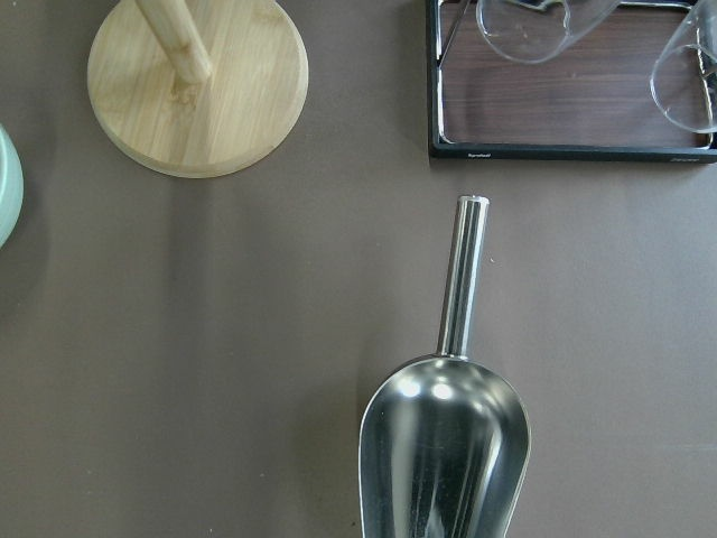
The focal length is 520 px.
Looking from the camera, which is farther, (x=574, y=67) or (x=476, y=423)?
(x=574, y=67)

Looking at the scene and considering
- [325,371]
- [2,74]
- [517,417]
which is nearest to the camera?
[517,417]

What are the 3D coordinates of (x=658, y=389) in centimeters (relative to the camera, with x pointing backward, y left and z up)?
(-34.1, -19.7, -8.1)

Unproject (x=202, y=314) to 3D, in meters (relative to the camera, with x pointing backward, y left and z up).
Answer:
(-0.337, 0.103, -0.031)

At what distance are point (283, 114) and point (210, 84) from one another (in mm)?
54

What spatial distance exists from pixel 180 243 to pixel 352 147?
0.438ft

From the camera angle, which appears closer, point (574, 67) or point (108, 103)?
point (108, 103)

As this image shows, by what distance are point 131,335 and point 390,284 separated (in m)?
0.171

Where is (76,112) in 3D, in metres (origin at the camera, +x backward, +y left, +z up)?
(-0.356, 0.195, 0.107)

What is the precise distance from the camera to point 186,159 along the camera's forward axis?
0.343 meters

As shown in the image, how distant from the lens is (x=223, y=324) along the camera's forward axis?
337 millimetres

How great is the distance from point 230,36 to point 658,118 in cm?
30.8

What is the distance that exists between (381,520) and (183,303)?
0.181 meters

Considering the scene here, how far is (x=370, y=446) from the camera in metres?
0.295

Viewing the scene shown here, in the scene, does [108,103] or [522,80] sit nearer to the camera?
[108,103]

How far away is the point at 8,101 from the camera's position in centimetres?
35.5

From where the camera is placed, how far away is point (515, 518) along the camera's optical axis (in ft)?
1.063

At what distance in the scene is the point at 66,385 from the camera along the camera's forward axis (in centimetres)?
32.6

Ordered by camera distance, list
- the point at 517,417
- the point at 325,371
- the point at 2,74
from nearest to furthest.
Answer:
1. the point at 517,417
2. the point at 325,371
3. the point at 2,74

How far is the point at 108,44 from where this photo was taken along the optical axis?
0.353m

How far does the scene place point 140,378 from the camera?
329mm

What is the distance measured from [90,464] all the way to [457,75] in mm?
353

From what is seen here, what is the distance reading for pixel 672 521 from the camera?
0.328m
